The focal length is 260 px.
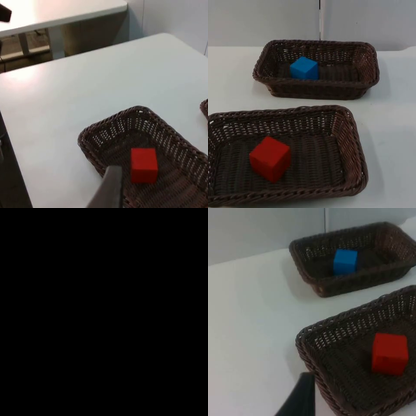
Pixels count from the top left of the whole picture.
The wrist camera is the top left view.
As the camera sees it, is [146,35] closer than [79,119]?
No

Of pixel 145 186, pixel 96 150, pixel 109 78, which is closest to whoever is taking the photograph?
pixel 145 186

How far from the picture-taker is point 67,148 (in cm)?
61.1

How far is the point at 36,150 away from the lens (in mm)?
605

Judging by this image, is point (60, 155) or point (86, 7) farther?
point (86, 7)

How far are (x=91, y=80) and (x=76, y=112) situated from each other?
15.2 centimetres

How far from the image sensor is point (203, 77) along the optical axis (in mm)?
832

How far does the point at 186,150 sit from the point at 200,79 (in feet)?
1.19

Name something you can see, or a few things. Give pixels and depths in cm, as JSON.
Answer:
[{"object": "red cube", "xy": [143, 164], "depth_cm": 50.0}]

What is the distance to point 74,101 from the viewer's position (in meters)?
0.74

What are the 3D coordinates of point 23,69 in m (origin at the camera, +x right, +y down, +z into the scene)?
(-0.258, -0.112, 0.871)

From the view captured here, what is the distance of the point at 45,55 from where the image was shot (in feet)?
8.08

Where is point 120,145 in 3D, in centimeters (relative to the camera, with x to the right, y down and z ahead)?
(3.7, 9.5, 60.4)

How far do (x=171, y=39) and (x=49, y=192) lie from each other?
2.515 ft

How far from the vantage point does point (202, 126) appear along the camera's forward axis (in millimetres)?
663

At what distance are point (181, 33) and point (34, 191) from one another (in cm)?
78.3

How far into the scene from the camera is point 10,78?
2.723 ft

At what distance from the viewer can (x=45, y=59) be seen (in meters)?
2.41
